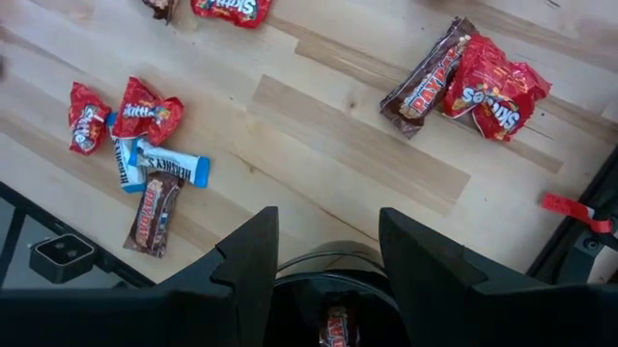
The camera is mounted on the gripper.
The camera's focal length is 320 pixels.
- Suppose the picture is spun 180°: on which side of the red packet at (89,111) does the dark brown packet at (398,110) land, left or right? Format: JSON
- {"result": "left"}
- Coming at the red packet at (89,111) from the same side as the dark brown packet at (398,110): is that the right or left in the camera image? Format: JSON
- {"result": "right"}
